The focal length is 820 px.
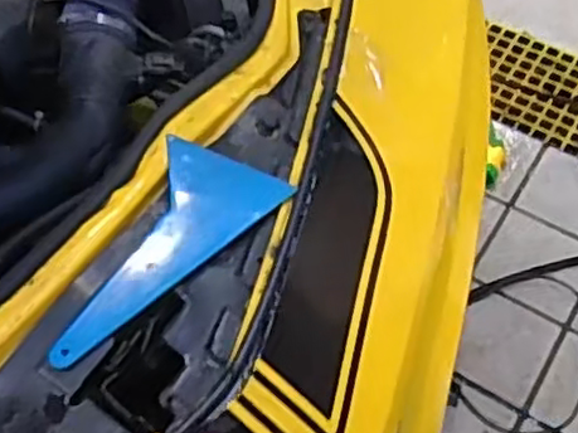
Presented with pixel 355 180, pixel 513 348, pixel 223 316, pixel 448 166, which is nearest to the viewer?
pixel 223 316

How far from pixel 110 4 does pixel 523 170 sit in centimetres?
122.7

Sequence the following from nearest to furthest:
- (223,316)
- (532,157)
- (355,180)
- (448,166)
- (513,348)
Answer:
(223,316)
(355,180)
(448,166)
(513,348)
(532,157)

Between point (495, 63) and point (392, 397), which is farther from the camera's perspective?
point (495, 63)

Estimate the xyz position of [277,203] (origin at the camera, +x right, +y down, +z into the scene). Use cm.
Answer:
(-1.1, -1.3, 80.8)

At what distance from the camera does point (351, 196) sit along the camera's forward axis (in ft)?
2.741

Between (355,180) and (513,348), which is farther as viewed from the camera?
(513,348)

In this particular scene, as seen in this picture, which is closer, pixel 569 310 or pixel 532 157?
pixel 569 310

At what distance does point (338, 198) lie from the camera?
0.825 m

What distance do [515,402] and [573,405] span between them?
0.104 metres

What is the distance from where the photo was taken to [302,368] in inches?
29.05

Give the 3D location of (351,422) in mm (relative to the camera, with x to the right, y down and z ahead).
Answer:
(57, 186, 751)

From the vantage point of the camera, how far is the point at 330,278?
792 mm

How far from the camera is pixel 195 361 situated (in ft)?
2.410

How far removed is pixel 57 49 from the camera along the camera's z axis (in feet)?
3.196

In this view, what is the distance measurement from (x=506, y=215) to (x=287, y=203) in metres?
1.116

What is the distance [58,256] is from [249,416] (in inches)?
8.98

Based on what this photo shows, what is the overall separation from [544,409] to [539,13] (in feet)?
3.695

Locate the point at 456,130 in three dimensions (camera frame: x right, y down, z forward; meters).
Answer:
(0.197, -0.102, 0.980)

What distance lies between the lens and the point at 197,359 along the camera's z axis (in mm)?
736

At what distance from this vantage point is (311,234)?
0.798 metres

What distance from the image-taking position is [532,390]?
1596 mm

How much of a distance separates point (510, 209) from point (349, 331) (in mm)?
1144
